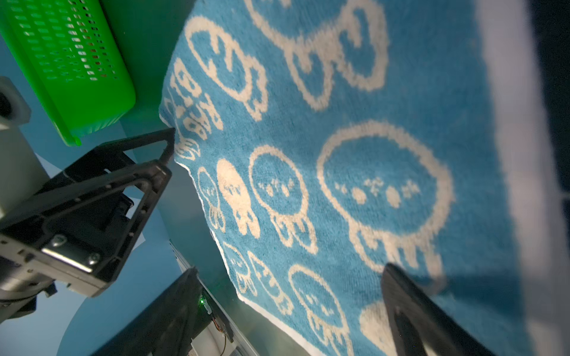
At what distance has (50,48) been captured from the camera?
22.9 centimetres

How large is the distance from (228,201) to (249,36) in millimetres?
132

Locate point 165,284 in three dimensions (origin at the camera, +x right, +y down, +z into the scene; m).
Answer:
(-0.457, 0.416, 0.753)

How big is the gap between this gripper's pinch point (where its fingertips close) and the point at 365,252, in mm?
41

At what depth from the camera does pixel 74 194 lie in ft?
0.388

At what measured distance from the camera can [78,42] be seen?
245mm

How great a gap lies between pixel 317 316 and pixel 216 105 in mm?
166

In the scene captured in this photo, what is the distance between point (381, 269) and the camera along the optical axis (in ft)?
0.308

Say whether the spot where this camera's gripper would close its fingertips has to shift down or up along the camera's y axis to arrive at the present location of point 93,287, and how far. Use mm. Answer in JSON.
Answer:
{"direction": "down", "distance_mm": 20}

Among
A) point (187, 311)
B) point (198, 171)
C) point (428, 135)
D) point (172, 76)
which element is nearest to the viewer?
point (428, 135)

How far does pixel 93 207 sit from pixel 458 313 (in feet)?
0.684

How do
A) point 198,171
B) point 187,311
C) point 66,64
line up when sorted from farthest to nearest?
point 66,64, point 198,171, point 187,311

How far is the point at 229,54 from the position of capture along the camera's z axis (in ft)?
0.371

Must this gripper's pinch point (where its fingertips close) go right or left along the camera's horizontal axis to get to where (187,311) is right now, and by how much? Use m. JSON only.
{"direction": "left", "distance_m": 0.041}

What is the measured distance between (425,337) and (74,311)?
2.940 feet

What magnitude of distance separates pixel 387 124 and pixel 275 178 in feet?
0.238

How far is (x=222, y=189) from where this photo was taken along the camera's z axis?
18.8cm

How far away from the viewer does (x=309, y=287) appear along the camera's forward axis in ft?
0.468

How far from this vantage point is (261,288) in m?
0.210

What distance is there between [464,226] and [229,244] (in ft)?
0.685

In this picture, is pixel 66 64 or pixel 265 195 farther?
pixel 66 64

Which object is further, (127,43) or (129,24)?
(127,43)

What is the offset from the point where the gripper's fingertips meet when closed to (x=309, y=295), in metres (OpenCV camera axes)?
(0.018, 0.039, 0.053)

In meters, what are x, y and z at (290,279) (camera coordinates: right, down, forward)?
(0.003, 0.083, 0.158)

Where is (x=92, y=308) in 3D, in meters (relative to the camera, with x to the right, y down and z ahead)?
(-0.587, 0.399, 0.602)

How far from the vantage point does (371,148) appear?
0.077 metres

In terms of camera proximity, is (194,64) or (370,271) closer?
(370,271)
